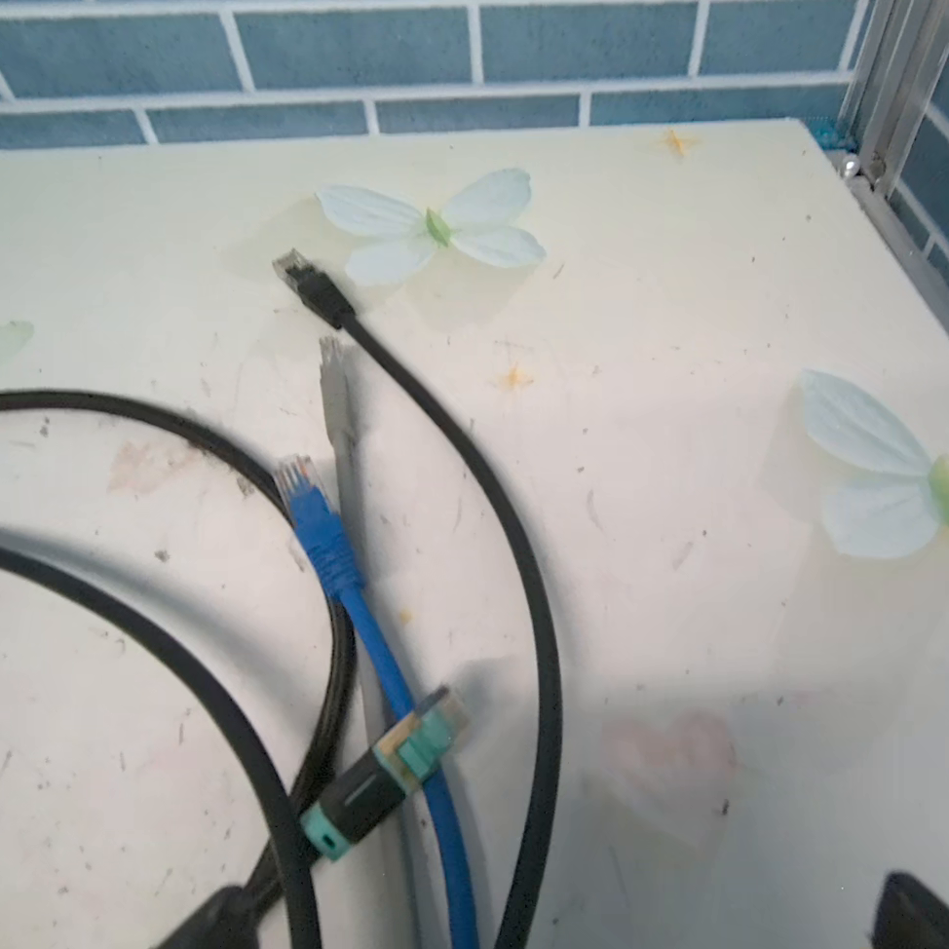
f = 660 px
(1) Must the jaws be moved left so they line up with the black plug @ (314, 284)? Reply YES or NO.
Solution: YES
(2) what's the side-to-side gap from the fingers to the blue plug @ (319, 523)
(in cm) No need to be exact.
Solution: Looks like 7 centimeters left.
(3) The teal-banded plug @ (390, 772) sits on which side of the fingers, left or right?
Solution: I'm going with left.
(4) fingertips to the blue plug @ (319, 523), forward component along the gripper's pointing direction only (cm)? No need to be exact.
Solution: Estimated 11 centimeters.
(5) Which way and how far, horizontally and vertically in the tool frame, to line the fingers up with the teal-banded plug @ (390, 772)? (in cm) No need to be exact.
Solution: It's 4 centimeters left and 3 centimeters down in the gripper's frame.
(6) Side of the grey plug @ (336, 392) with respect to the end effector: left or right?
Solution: Hmm, left.
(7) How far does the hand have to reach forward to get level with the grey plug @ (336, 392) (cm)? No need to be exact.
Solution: Around 17 centimeters to go.
